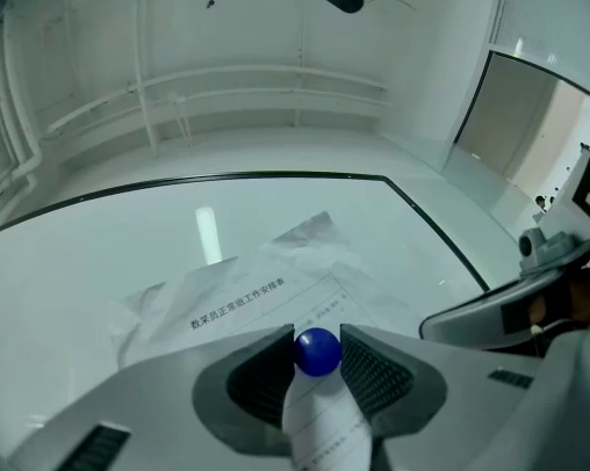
deeper object, the magnet near (318, 352) vs the point at (280, 212): point at (280, 212)
farther from camera (the point at (313, 390) vs the point at (252, 210)): point at (252, 210)
farther one between the point at (276, 190) and the point at (158, 282): point at (276, 190)
depth to the point at (416, 251) (centimetres): 21.0
the point at (274, 201) depth estimate (centimetres): 25.3
distance from the point at (274, 201) to the magnet near (318, 352) (centimetres): 20.3
